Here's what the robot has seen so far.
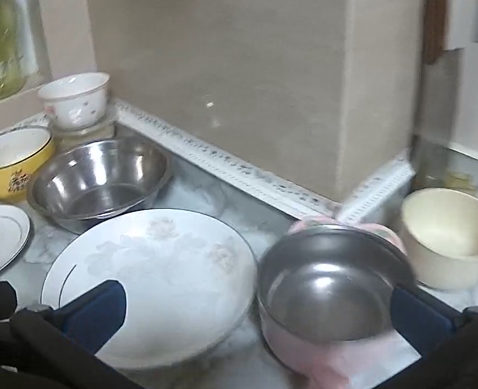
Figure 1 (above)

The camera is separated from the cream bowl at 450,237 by 396 mm.
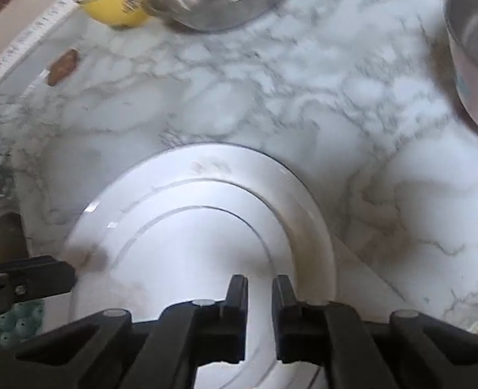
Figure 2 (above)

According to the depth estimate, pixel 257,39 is 352 mm from the camera.
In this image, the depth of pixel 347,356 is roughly 70 mm.
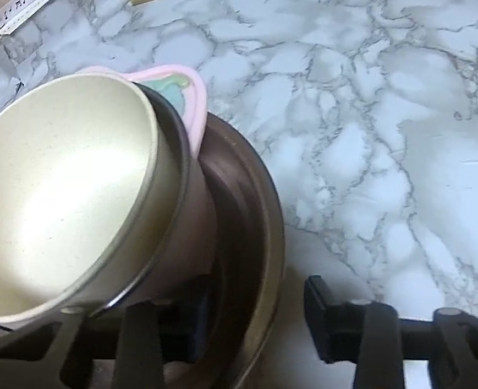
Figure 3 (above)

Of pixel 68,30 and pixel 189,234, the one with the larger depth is pixel 68,30.
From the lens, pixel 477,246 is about 189 mm away.
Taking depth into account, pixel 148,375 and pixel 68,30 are 415 mm apart.
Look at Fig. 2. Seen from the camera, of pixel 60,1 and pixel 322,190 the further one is pixel 60,1.
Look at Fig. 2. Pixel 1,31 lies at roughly 475 mm from the camera.
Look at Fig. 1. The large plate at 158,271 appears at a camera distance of 409 mm.
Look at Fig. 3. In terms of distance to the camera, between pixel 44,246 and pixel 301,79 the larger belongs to pixel 301,79.
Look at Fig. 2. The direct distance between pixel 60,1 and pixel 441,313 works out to 581 mm.
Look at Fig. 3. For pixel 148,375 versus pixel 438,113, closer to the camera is pixel 148,375.
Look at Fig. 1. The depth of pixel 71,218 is 424 mm.
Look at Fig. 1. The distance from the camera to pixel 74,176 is 535 mm.
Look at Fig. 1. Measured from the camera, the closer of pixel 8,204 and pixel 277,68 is pixel 277,68.
